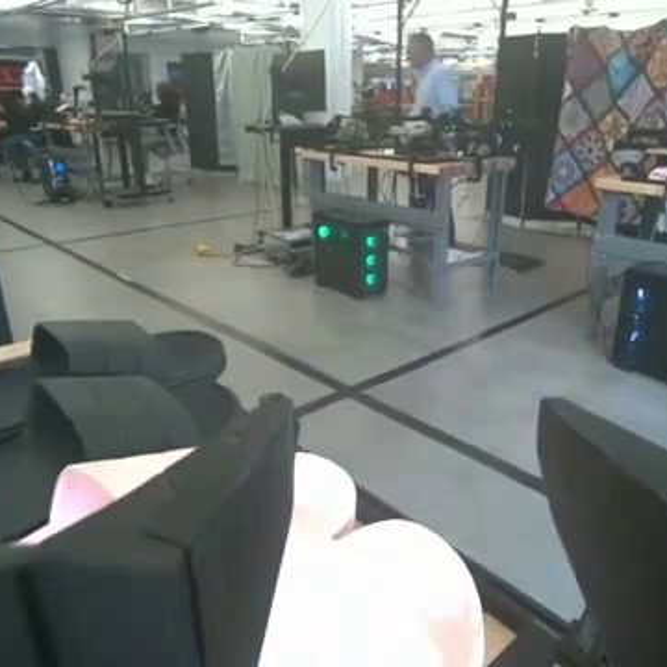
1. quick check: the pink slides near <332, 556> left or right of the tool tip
Left.
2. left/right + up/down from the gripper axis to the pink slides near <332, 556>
Left: 2.4 centimetres, down: 12.5 centimetres.
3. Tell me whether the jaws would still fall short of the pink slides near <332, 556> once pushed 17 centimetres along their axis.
No.
